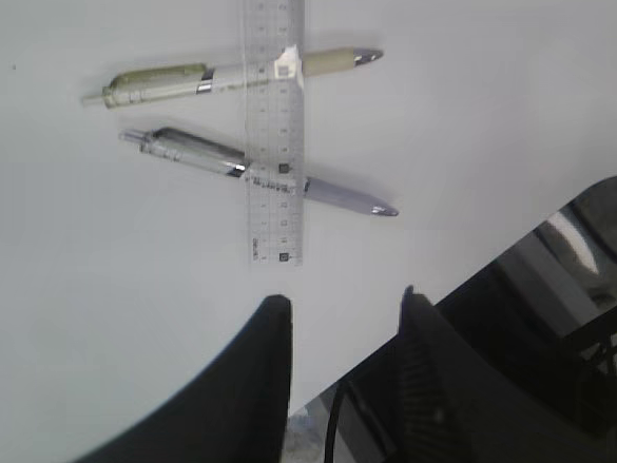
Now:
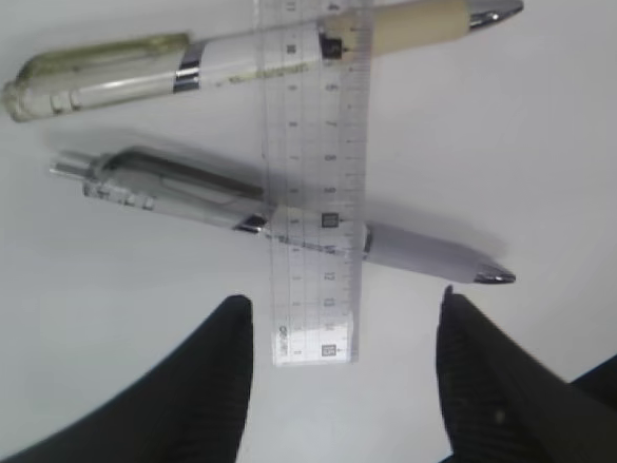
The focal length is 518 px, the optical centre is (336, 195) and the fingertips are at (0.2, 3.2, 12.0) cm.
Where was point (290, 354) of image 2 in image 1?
[259, 259]
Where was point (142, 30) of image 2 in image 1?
[180, 61]
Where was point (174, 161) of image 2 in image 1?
[192, 134]
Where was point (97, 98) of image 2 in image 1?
[155, 95]
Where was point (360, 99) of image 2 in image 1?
[299, 98]
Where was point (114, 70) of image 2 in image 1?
[164, 80]
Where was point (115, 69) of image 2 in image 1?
[165, 80]
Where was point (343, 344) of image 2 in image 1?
[293, 252]
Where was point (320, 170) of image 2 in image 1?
[278, 137]
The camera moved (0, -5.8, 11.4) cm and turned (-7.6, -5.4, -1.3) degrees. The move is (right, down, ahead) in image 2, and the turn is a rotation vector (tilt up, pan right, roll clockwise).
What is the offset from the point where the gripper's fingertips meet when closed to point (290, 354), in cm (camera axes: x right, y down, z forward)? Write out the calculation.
Match in image 1: (259, 259)
Lens distortion: small
Corrected for the turn = (259, 259) rotated by (7.6, 5.4, 1.3) degrees = (308, 188)
Shift in y = 188 - 354 = -166 px
Pixels from centre = 188 - 195 = -7 px
Depth = (focal length × move down - pixels from centre × move ahead) / shift = (518 × (-5.8) - (-7) × 11.4) / (-166) = (-3004.4 - (-79.8)) / (-166) = -2924.6 / (-166) = 17.6 cm
Right of the camera = (x - centre x) × depth / focal length = (290 - 336) × 17.6 / 518 = -1.6 cm
Down from the camera = (y - centre y) × depth / focal length = (354 - 195) × 17.6 / 518 = 5.4 cm
From the fingertips = (right, down, depth) - fingertips = (-1.6, 5.4, 17.6) - (0.2, 3.2, 12.0) = (-1.8, 2.2, 5.6) cm
Between the fingers? no
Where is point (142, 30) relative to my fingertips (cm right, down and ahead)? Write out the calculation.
Match in image 1: (180, 61)
Lens distortion: small
Corrected for the turn = (180, 61) rotated by (7.6, 5.4, 1.3) degrees = (230, -14)
Shift in x = 230 - 142 = 88 px
Pixels from centre = 230 - 336 = -106 px
Depth = (focal length × move right - pixels from centre × move ahead) / shift = (518 × 0 - (-106) × 11.4) / 88 = (0 - (-1208.4)) / 88 = 1208.4 / 88 = 13.7 cm
Right of the camera = (x - centre x) × depth / focal length = (142 - 336) × 13.7 / 518 = -5.1 cm
Down from the camera = (y - centre y) × depth / focal length = (30 - 195) × 13.7 / 518 = -4.4 cm
From the fingertips = (right, down, depth) - fingertips = (-5.1, -4.4, 13.7) - (0.2, 3.2, 12.0) = (-5.3, -7.6, 1.7) cm
Between the fingers? no
